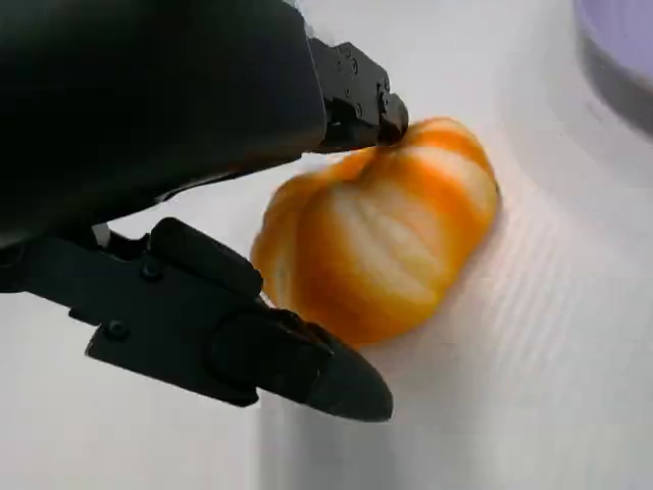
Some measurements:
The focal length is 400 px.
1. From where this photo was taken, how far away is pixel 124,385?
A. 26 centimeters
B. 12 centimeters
A
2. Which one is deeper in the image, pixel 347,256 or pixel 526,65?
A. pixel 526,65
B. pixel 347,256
A
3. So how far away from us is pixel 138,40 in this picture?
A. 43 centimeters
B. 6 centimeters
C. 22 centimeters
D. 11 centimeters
B
